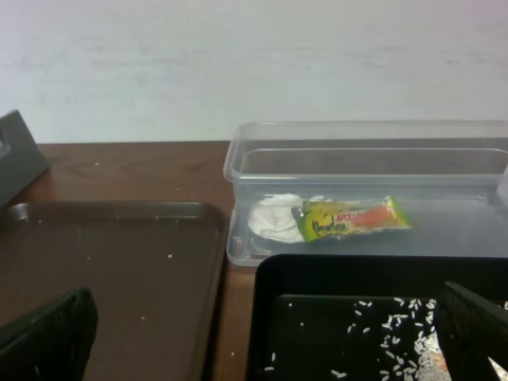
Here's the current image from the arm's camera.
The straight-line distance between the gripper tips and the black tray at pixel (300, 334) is 202 mm.
